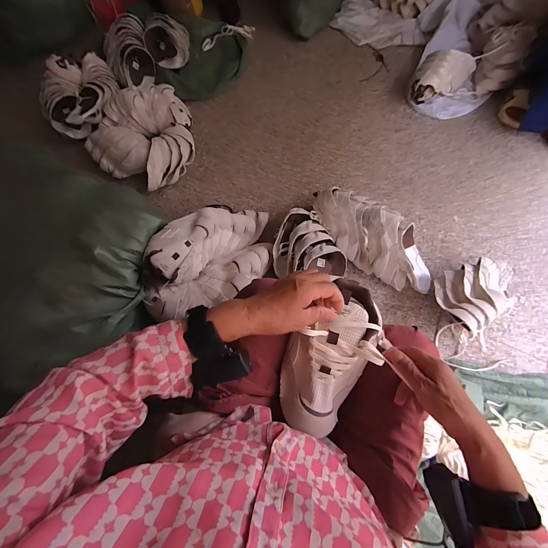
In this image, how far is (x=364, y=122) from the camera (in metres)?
1.149

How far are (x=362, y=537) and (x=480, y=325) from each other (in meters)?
0.614

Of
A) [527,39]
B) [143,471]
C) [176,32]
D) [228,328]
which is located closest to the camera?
[143,471]

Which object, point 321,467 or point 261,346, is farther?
point 261,346

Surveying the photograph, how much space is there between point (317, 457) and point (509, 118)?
1.412 meters

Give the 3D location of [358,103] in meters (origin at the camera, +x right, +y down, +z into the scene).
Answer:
(0.369, -0.746, 1.201)

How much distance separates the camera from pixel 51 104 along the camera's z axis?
3.547 feet

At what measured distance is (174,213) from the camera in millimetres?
1032

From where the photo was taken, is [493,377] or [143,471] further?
[493,377]

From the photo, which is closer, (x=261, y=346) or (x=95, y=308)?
(x=261, y=346)

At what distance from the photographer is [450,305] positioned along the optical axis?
2.353ft

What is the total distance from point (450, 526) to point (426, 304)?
0.666m

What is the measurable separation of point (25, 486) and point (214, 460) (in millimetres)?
143

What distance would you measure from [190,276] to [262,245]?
251 millimetres

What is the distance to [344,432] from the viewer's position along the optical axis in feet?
1.330

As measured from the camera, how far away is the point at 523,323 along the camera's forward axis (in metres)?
0.833

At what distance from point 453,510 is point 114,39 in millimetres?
1807

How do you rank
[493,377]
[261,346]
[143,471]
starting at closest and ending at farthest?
[143,471] → [261,346] → [493,377]

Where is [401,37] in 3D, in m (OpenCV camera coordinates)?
(0.601, -1.111, 1.289)

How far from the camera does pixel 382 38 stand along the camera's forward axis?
1.307m

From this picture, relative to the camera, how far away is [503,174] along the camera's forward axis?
1009 millimetres

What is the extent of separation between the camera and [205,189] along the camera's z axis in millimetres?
1071

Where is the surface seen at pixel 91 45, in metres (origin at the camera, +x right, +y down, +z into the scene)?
(-0.955, -1.193, 1.434)
